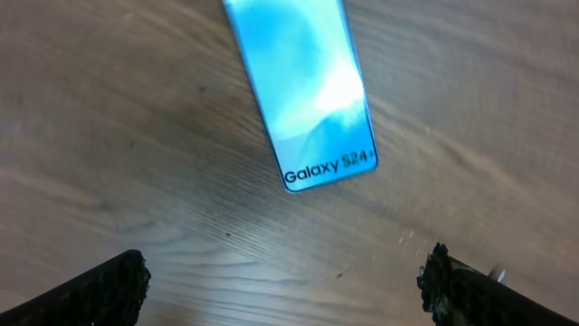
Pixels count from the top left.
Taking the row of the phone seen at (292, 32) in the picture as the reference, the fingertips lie below it.
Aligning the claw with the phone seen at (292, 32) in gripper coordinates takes 0.2 centimeters right and 6.5 centimeters up.
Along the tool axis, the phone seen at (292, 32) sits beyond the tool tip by 14.6 centimeters.
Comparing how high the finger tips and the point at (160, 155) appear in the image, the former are lower.
